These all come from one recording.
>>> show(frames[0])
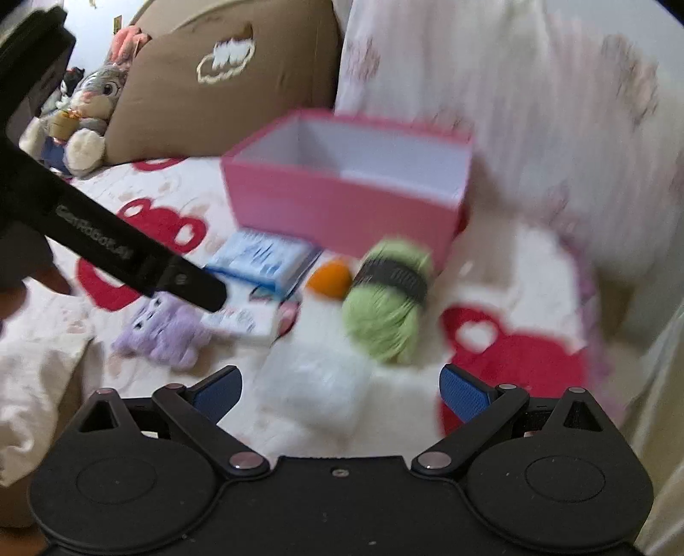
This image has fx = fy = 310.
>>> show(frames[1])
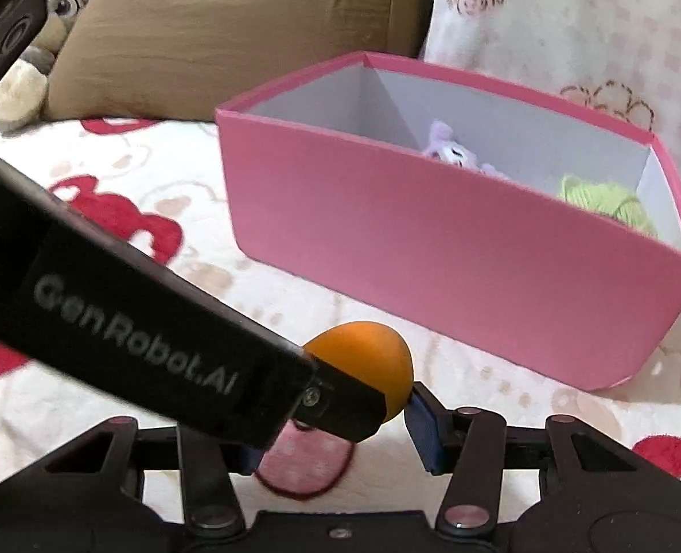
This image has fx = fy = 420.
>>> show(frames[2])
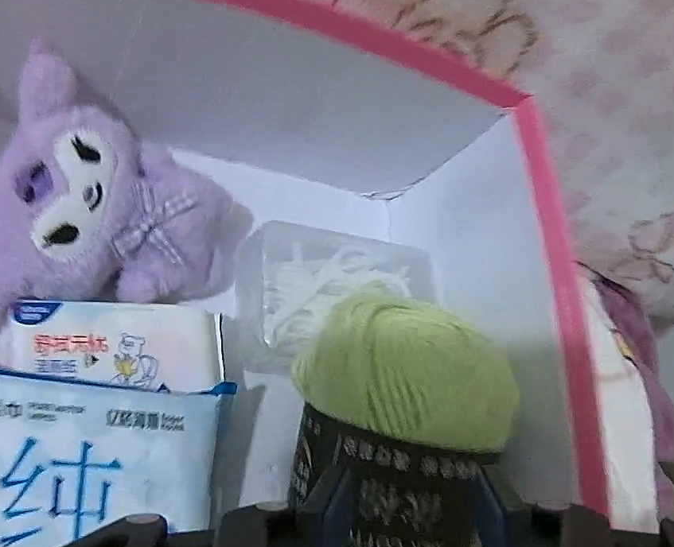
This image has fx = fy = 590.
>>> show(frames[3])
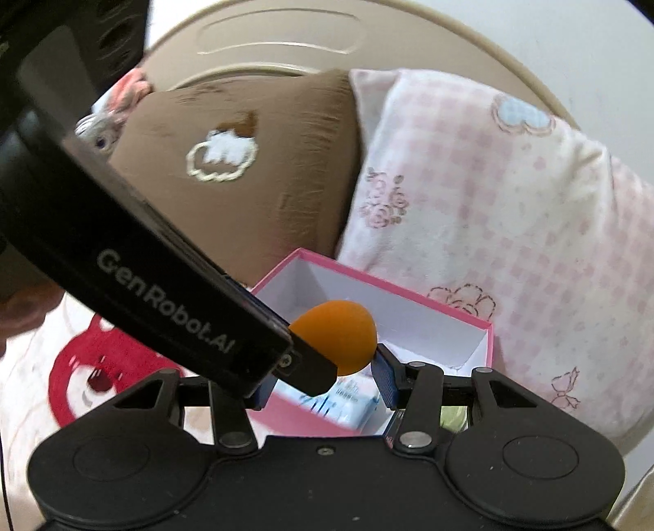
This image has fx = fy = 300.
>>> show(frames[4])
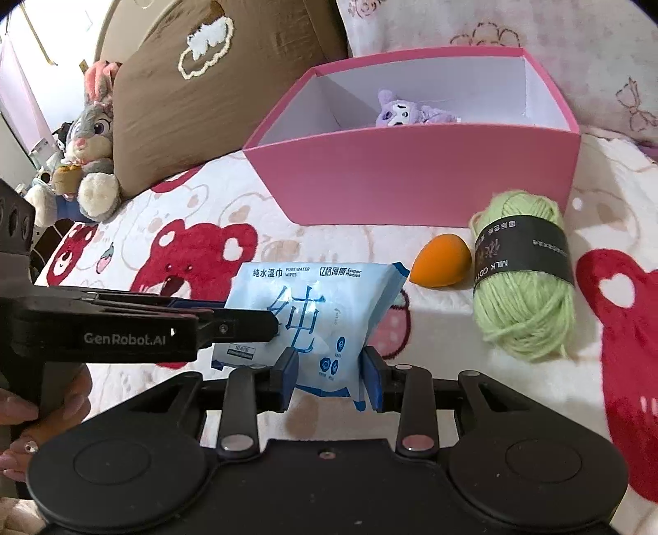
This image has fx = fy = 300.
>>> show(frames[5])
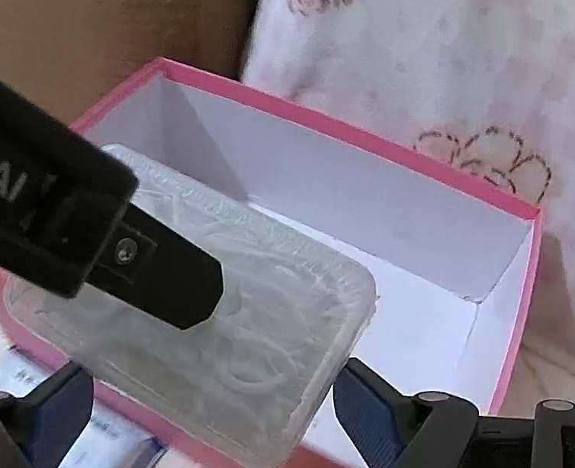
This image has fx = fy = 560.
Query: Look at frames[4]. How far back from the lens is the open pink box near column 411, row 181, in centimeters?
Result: Approx. 23.2 cm
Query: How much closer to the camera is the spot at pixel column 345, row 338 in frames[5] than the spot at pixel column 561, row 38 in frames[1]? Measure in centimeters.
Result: 17.2 cm
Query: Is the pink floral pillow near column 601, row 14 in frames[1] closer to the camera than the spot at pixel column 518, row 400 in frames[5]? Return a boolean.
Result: True
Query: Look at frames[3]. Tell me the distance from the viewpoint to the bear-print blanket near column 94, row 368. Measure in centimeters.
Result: Approx. 33.9 cm
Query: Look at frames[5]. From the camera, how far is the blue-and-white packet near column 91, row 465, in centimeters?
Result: Approx. 29.6 cm
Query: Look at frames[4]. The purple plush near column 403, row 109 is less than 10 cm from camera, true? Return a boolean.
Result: False
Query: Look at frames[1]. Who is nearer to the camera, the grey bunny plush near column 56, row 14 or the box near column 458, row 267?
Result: The box
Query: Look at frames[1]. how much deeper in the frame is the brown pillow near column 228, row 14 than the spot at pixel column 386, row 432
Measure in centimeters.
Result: Approx. 20.8 cm
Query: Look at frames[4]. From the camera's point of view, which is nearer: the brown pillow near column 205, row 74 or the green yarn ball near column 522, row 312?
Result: The green yarn ball
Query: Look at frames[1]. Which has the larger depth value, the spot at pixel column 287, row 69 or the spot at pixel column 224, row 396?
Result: The spot at pixel column 287, row 69
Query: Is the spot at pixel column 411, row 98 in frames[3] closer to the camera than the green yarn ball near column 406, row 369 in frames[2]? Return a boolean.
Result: False
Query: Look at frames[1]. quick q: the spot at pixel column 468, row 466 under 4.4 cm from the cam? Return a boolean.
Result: False
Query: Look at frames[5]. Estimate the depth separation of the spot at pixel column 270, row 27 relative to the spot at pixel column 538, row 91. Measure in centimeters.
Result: Approx. 5.7 cm
